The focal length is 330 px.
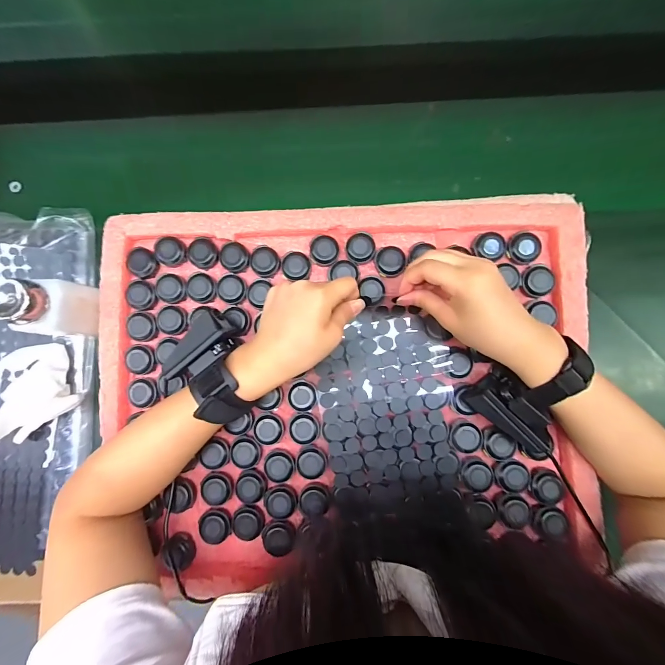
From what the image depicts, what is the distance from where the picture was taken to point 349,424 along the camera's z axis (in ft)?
1.03

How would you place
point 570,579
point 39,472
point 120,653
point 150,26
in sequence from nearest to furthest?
point 120,653 → point 570,579 → point 39,472 → point 150,26

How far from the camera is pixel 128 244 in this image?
335 mm

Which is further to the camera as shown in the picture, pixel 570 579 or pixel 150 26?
pixel 150 26

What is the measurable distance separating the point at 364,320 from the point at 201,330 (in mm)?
145

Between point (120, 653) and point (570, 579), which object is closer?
point (120, 653)

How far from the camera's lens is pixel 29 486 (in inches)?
15.38

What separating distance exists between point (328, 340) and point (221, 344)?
0.10m

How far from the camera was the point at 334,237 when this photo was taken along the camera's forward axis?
0.33 meters

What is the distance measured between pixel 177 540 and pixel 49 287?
26.2cm

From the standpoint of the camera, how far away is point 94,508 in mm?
265

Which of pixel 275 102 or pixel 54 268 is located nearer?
pixel 54 268

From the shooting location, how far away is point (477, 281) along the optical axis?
0.792 ft

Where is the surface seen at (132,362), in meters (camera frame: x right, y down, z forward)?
(-0.196, 0.029, 0.329)

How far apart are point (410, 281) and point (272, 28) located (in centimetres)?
54.2

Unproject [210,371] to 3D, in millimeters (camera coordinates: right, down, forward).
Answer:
(-96, 30, 261)

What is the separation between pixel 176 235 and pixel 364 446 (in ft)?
0.90

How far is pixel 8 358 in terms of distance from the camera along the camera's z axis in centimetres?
39.5

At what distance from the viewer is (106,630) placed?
21.3 centimetres

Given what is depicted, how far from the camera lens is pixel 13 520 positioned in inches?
15.38

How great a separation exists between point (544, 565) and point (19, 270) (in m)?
0.64

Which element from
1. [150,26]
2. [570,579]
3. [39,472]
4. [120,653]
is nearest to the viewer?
[120,653]

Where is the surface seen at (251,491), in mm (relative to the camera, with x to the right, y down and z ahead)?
(-76, 149, 313)
